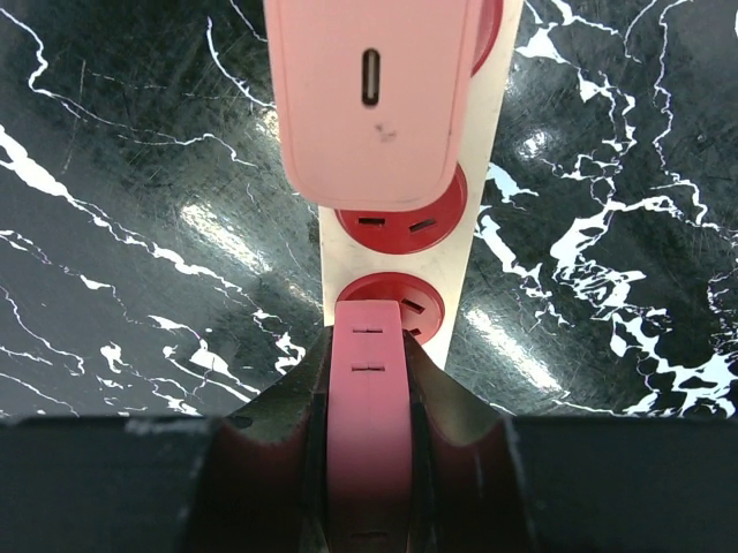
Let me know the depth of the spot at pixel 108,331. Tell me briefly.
The depth is 20.9 centimeters.
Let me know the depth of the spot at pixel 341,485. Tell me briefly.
The depth is 8.4 centimeters.
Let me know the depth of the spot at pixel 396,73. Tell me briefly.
The depth is 6.2 centimeters.
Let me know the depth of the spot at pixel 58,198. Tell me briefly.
The depth is 16.2 centimeters.
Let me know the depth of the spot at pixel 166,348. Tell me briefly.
The depth is 21.6 centimeters.
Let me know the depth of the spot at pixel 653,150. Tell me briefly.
The depth is 14.3 centimeters.
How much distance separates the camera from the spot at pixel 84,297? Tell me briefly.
Depth: 19.5 centimeters.
